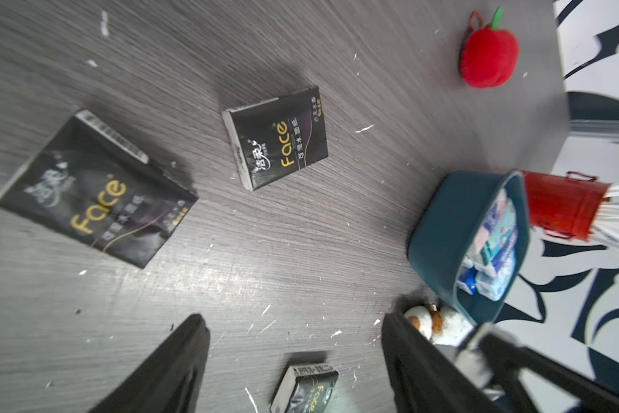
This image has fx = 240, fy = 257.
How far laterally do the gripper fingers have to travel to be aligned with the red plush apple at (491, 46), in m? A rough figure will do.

0.21 m to the right

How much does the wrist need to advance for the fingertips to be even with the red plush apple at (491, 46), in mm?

219 mm

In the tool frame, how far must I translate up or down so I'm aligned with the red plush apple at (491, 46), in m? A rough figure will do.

0.10 m up

